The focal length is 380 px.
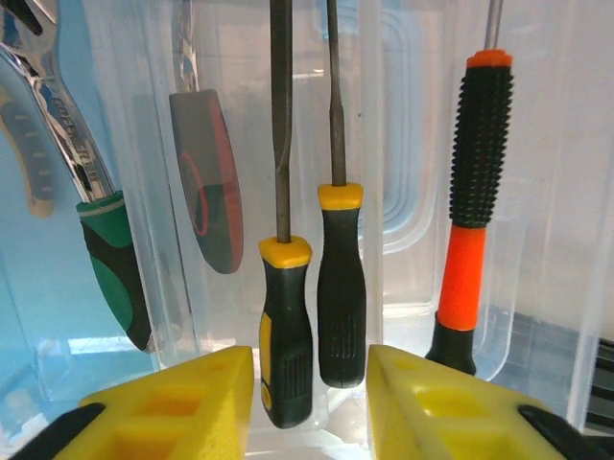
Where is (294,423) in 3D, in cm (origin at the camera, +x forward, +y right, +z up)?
(11.7, -0.3, -6.0)

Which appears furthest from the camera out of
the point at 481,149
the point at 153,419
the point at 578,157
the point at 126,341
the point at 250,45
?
the point at 126,341

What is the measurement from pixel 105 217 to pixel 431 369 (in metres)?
0.113

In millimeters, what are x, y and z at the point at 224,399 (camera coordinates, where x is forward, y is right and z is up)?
(67, -14, -30)

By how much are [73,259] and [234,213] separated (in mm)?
151

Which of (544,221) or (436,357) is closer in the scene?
(436,357)

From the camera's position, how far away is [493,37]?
0.640 ft

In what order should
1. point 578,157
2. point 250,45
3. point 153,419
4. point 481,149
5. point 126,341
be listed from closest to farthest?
point 153,419, point 481,149, point 250,45, point 578,157, point 126,341

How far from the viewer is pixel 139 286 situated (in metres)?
0.138

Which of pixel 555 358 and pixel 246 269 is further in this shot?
pixel 555 358

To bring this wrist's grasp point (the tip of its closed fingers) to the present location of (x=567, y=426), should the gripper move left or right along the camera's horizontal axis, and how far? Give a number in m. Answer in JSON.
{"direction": "right", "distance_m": 0.039}

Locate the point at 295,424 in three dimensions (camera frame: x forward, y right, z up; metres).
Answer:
(0.117, -0.003, -0.061)

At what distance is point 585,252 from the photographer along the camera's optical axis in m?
0.238

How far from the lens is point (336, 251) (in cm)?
10.4

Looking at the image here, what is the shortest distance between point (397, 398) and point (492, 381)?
239 millimetres

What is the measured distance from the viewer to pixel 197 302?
239 millimetres

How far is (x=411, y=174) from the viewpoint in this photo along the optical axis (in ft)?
0.719

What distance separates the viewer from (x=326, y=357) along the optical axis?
0.111 m

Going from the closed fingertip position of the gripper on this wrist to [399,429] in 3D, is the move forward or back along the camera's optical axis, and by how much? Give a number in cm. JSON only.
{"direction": "back", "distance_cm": 2.9}

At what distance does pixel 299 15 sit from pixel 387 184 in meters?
0.102

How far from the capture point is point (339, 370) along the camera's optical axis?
11.1cm

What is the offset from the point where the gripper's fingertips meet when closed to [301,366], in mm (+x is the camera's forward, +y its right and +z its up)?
(18, -2, -7)

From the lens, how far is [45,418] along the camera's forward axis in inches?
6.66

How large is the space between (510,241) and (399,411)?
205 millimetres

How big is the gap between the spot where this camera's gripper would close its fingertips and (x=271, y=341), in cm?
2.0

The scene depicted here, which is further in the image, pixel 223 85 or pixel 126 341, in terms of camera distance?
pixel 126 341
